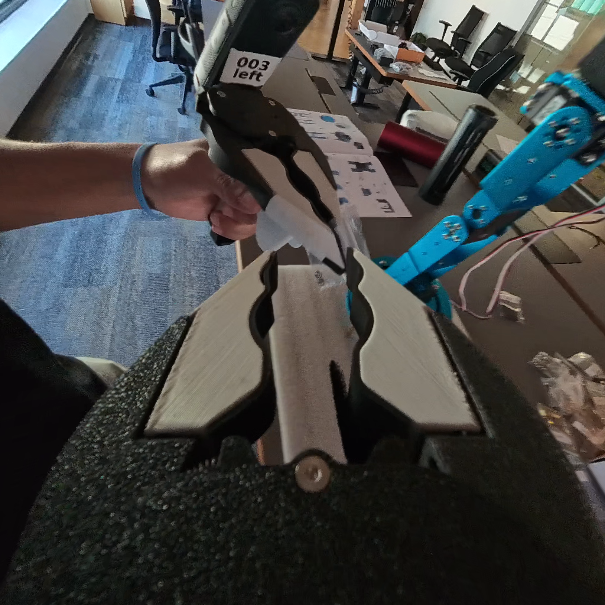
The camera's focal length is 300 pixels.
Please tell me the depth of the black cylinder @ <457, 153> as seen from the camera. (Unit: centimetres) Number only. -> 52.2
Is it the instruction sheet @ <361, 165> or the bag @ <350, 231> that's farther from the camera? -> instruction sheet
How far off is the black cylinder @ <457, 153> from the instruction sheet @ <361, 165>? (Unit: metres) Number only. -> 0.195
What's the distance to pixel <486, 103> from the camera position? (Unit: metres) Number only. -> 2.181
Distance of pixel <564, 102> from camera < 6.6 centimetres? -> no
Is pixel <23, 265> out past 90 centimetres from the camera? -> yes
